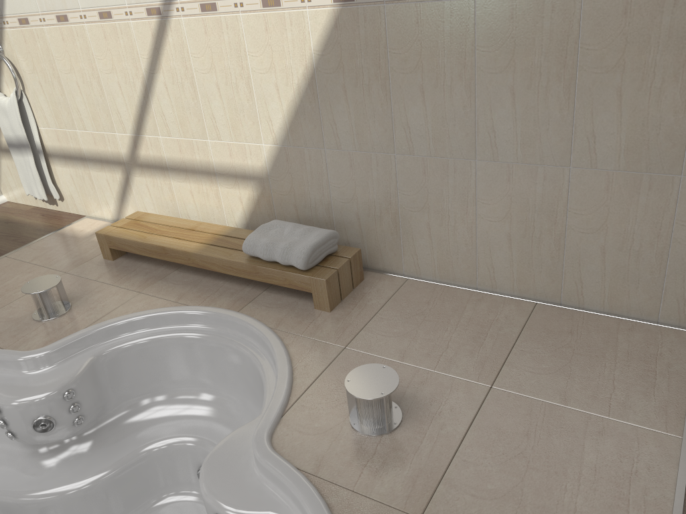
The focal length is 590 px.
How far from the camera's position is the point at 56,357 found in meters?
2.15

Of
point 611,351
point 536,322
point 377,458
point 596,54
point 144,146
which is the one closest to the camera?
point 377,458

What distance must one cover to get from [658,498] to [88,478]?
1821mm

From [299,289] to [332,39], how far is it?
0.90 m

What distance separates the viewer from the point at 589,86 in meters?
1.71

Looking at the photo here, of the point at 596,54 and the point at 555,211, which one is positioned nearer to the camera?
the point at 596,54

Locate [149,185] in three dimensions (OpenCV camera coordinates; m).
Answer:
(-0.96, -0.36, 2.95)

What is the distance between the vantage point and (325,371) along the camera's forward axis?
188cm

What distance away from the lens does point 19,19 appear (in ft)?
9.49

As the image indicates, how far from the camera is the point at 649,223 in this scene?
179 centimetres

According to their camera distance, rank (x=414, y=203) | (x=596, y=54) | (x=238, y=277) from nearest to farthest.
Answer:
1. (x=596, y=54)
2. (x=414, y=203)
3. (x=238, y=277)

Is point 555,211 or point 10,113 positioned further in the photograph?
point 10,113

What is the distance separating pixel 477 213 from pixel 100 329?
1.45 m

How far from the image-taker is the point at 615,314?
1.98 meters

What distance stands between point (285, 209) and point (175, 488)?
1.20m

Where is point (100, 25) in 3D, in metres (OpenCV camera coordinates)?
(-1.07, -1.02, 2.62)

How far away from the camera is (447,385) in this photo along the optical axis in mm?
1762

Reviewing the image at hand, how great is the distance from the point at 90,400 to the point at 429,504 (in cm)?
136

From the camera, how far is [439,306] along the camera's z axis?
2.14 metres

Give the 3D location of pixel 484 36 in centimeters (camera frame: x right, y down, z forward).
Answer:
(43, -67, 180)

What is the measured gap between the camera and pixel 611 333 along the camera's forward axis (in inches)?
74.6

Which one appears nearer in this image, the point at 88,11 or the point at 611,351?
the point at 611,351

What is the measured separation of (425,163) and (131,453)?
1517 mm
